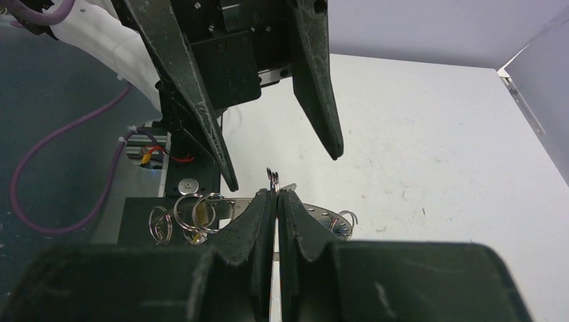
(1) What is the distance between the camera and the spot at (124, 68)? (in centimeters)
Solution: Around 38.3 cm
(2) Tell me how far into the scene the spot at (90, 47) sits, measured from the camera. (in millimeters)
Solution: Around 387 mm
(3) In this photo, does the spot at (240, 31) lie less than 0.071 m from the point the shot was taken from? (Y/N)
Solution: N
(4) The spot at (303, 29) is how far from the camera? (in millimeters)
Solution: Around 154 mm
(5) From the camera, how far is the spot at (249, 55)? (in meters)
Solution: Around 0.187 m
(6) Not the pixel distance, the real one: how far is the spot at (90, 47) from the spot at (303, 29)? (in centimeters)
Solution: Around 36.5 cm
